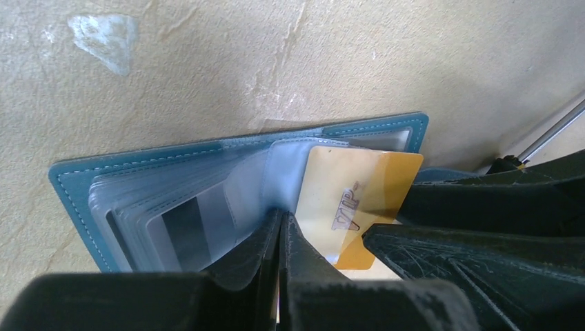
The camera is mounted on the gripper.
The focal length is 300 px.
> If this photo were printed on thin paper and viewed from the front, which side would the blue cover near <72, 172> be on, right or left?
Left
> Which image direction, left or right, takes a centred tool toward the blue cover near <72, 172>?
Left
> If only the left half of the picture were kept, would the part of the card holder near <394, 132> be cropped out?
Yes
